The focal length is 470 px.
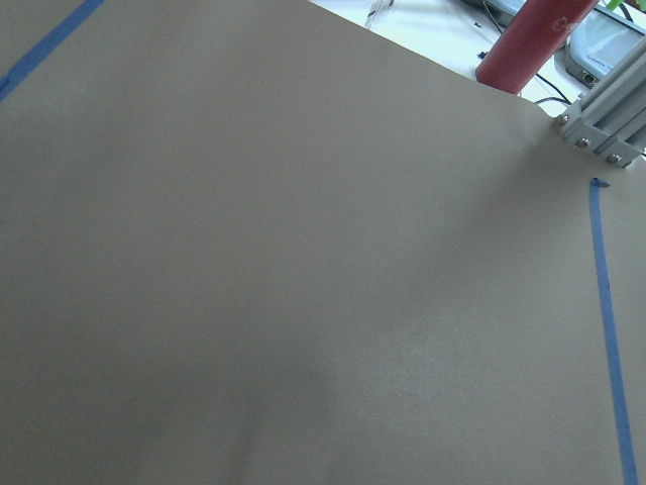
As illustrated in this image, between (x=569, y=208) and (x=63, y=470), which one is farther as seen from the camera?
(x=569, y=208)

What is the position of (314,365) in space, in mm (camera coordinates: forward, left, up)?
(235, 5, -60)

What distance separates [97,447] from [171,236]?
104mm

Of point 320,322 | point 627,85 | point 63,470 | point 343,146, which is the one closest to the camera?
point 63,470

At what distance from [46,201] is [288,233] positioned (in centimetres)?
12.4

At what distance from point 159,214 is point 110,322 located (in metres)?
0.064

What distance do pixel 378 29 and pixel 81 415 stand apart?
0.554 metres

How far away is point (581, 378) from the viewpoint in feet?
0.932

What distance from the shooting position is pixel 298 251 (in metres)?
0.266

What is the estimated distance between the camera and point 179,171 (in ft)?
0.880

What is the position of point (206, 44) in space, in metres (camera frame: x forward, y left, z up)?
(0.328, 0.082, 0.140)

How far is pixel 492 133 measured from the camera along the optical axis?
0.384 metres

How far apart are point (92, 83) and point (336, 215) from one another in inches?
6.54

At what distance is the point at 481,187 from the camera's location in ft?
1.133

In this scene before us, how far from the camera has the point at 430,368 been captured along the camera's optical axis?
0.254 metres

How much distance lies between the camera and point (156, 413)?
201mm

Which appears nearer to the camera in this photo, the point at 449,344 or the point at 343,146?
the point at 449,344

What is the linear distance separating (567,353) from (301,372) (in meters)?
0.173

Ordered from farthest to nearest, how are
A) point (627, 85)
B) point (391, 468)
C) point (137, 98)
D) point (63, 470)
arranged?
point (627, 85) > point (137, 98) > point (391, 468) > point (63, 470)

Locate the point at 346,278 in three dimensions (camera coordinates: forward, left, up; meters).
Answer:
(0.268, -0.013, -0.019)

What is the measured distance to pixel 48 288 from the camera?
0.213 metres

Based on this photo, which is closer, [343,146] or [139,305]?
[139,305]

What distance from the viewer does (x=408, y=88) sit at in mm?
379
